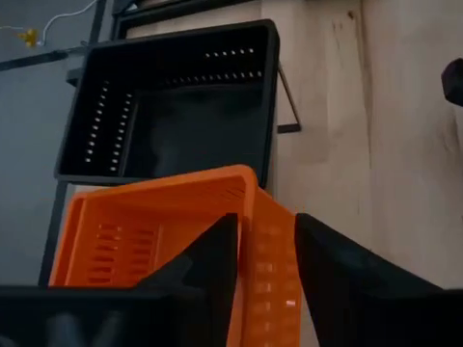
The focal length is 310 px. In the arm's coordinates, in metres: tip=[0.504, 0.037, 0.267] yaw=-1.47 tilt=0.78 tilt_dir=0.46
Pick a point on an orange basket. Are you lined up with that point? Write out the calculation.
Orange basket: pixel (123, 220)
Spot straight below the gripper: (333, 275)
Offset right in the picture: about -0.130 m
Offset up in the picture: about 0.030 m
Picture right, in the arm's axes = (cos(yaw), sin(yaw)) = (cos(-1.47), sin(-1.47)) = (0.101, -0.995)
Picture up, in the arm's axes = (-sin(yaw), cos(yaw)) = (0.995, 0.101)
Move = offset right * picture right + offset up * picture up = -0.130 * (0.101, -0.995) + 0.030 * (0.995, 0.101) = (0.017, 0.132) m
Target = tip + move = (0.504, 0.037) + (0.017, 0.132) = (0.521, 0.169) m
Distance to move = sqrt(0.017^2 + 0.132^2) = 0.133 m
Lined up (within 0.02 m)? 0.133 >= 0.02, so no
